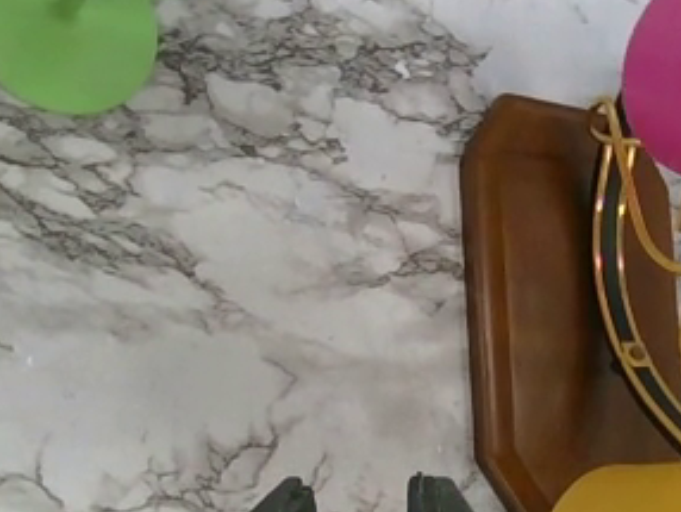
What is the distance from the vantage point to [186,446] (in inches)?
14.47

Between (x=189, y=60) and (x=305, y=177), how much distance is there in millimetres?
67

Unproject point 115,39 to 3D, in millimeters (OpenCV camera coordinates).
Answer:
(-87, -83, 385)

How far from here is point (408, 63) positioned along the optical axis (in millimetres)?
458

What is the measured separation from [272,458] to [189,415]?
1.56 inches

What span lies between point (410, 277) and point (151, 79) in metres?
0.141

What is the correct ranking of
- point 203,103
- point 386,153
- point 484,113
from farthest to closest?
1. point 484,113
2. point 386,153
3. point 203,103

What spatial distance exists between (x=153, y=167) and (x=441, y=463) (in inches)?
7.11

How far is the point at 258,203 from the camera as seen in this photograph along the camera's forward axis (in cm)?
40.5

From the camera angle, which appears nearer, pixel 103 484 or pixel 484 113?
pixel 103 484

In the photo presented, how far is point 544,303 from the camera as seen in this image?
45.1 cm

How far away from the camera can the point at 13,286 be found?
1.149 feet

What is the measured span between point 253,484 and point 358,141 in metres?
0.162

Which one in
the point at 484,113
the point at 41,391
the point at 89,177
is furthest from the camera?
the point at 484,113

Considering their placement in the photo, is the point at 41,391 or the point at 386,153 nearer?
the point at 41,391

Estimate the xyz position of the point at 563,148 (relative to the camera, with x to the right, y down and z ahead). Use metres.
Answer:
(0.113, -0.053, 0.475)

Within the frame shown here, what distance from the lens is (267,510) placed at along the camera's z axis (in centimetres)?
12.4

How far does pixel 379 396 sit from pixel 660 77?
187mm

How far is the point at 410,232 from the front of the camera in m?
0.439

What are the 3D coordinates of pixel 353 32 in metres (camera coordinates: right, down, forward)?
(0.007, -0.101, 0.446)

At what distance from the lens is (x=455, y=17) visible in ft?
1.568

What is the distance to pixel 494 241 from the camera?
0.445 m
